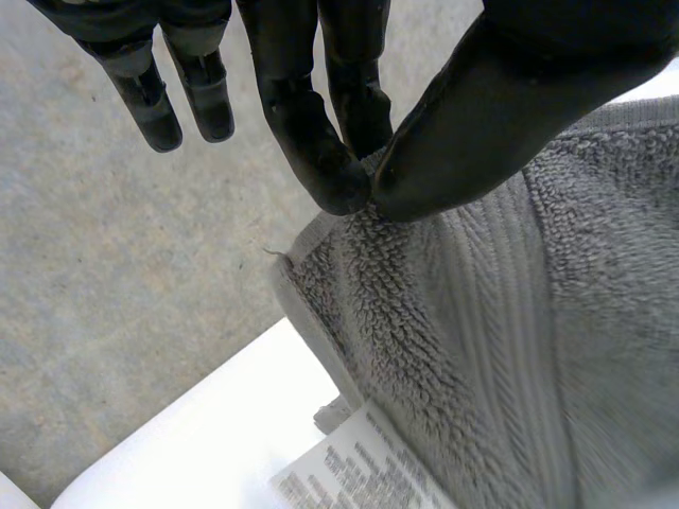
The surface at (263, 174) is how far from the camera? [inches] About 23.9 inches.
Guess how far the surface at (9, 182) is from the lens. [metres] The surface at (9, 182) sits about 0.469 metres away.
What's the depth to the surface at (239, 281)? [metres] 0.596 metres.
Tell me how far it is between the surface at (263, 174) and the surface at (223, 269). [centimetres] I'd say 15.0 centimetres.
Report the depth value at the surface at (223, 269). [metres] It's 0.585 metres away.
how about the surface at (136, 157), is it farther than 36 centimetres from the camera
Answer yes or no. Yes
